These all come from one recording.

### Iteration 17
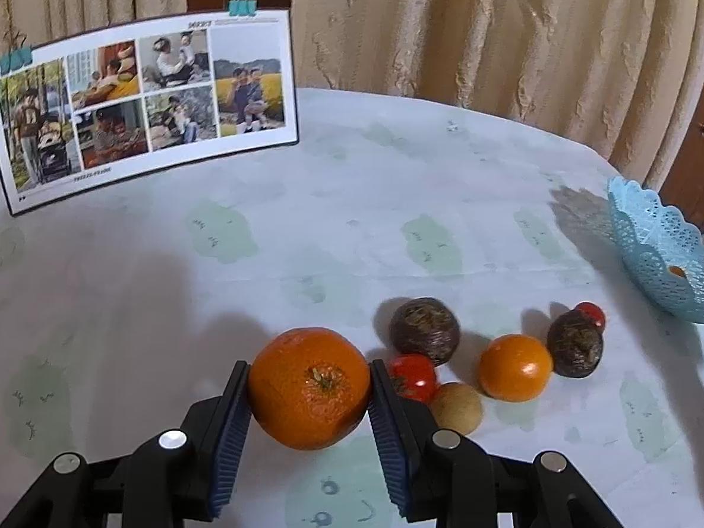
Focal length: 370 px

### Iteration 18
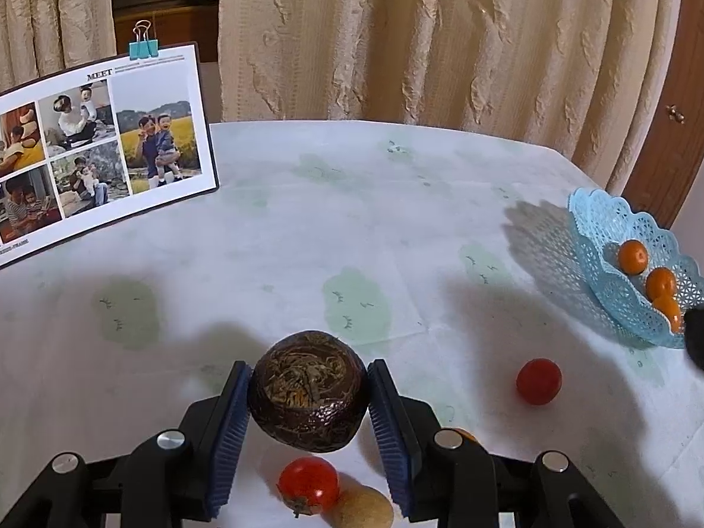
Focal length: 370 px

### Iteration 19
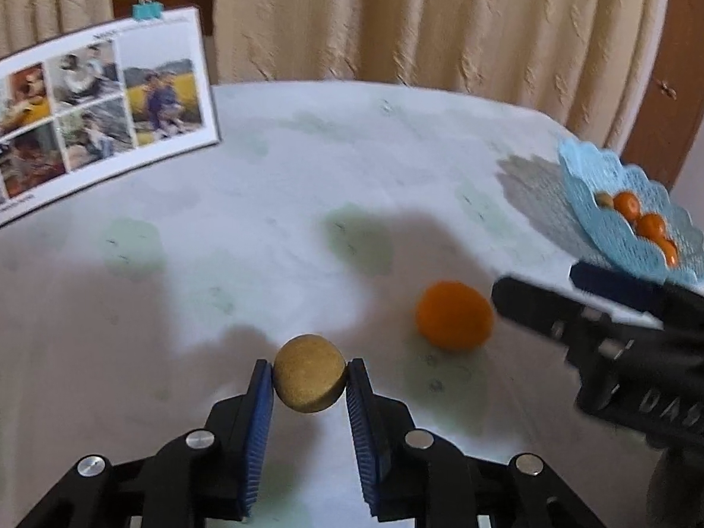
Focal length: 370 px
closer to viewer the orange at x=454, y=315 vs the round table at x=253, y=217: The orange.
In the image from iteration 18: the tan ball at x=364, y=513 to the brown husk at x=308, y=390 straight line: 2.9in.
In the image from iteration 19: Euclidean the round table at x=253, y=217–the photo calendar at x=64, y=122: 7.6in.
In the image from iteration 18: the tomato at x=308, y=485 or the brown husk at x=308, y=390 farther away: The tomato.
